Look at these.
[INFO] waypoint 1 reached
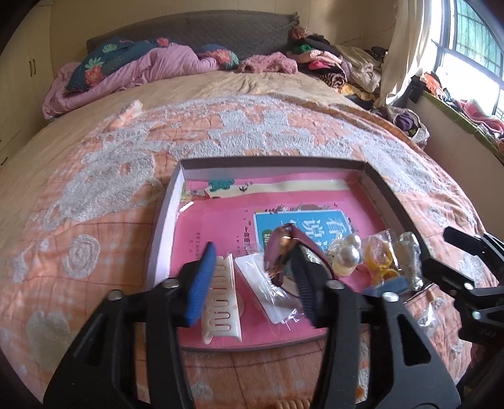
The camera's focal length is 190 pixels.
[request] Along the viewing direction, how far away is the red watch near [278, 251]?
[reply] About 0.121 m.
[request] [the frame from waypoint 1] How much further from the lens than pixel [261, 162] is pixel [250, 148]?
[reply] About 0.075 m.
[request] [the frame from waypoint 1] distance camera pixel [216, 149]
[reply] About 0.333 m.
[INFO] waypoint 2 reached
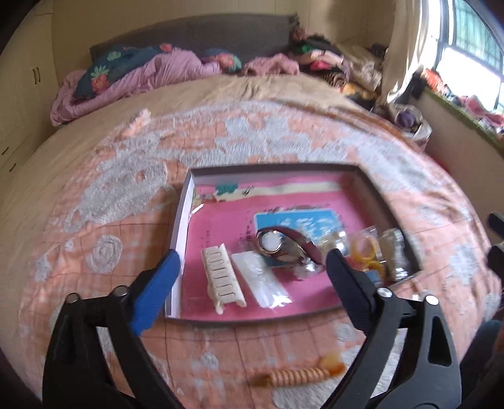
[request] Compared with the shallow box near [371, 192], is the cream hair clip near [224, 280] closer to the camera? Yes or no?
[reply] Yes.
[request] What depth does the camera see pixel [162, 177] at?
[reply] About 0.330 m.
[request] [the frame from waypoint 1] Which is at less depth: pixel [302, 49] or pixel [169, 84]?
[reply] Pixel [169, 84].
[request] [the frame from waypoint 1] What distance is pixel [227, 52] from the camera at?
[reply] About 1.058 m.
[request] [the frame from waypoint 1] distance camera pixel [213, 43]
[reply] About 1.293 m.
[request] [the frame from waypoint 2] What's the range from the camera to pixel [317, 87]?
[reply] About 0.916 m.
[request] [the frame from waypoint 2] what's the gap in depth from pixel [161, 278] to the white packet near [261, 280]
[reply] About 0.102 m.
